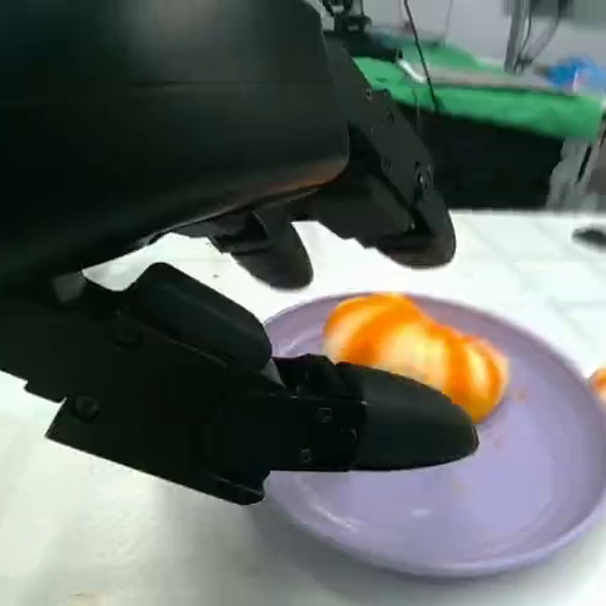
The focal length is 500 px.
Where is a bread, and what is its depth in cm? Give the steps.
Pixel: (380, 331)
Opposite edges: (334, 313), (505, 387)
Apparent span = sqrt((505 - 334)^2 + (387 - 313)^2) = 186 px
True span: about 10.3 cm
Depth = focal length * true span / apparent span = 500 * 10.3 / 186 = 27.7 cm
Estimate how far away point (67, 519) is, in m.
0.205
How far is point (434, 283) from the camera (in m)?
0.433
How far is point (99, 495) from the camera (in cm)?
21.7
